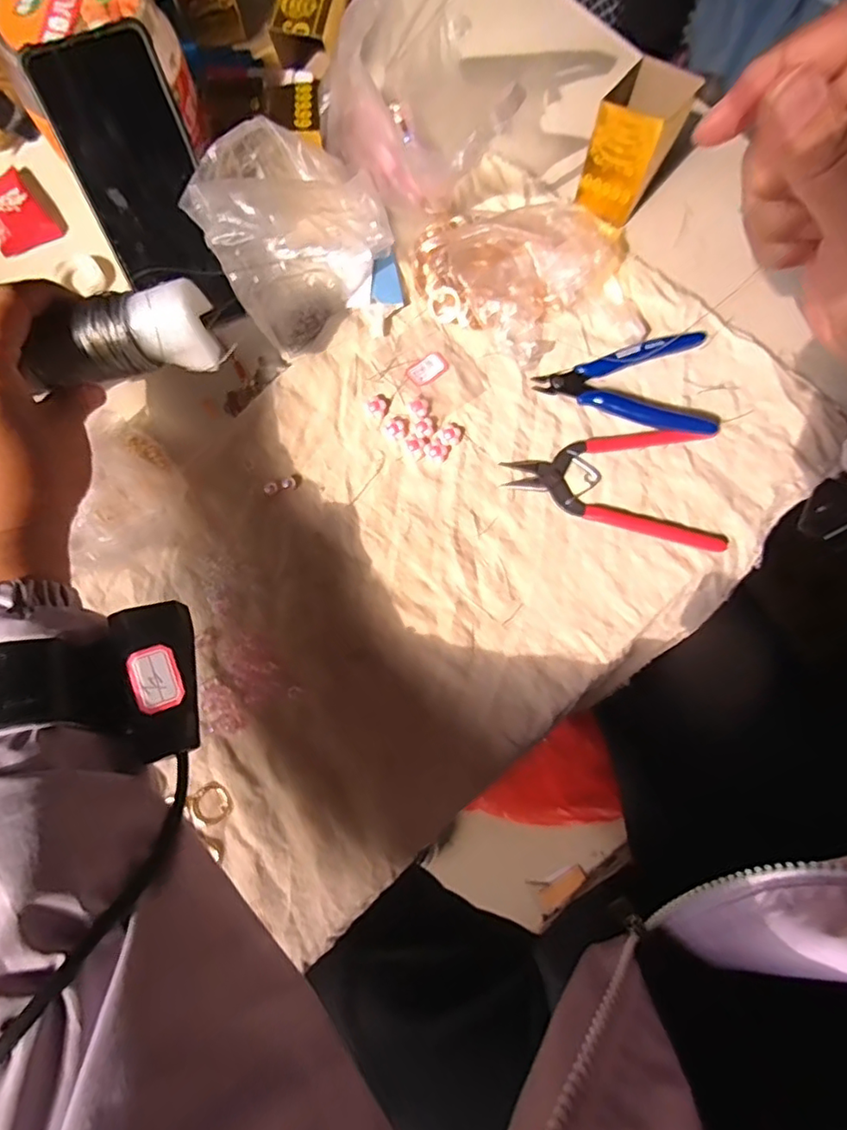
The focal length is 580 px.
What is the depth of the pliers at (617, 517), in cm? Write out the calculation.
Edges: (505, 484), (729, 543)
Real size parallel to the image plane ~ 15.6 cm
Size in the image = sqrt((729 - 505)**2 + (543 - 484)**2) = 232 px
Distance = focal length * real size / size in the image = 580 * 15.6 / 232 = 39.0 cm
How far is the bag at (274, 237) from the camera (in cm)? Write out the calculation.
Edges: (238, 125), (364, 309)
Real size parallel to the image plane ~ 14.3 cm
Size in the image = sqrt((364 - 238)**2 + (309 - 125)**2) = 223 px
Distance = focal length * real size / size in the image = 580 * 14.3 / 223 = 37.2 cm
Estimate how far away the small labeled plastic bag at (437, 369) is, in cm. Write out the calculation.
Edges: (391, 327), (467, 403)
Real size parallel to the image plane ~ 7.6 cm
Size in the image = sqrt((467 - 391)**2 + (403 - 327)**2) = 107 px
Distance = focal length * real size / size in the image = 580 * 7.6 / 107 = 41.2 cm
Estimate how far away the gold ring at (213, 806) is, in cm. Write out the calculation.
Edges: (192, 816), (229, 793)
Real size parallel to the image plane ~ 2.6 cm
Size in the image = sqrt((229 - 192)**2 + (816 - 793)**2) = 44 px
Distance = focal length * real size / size in the image = 580 * 2.6 / 44 = 34.3 cm
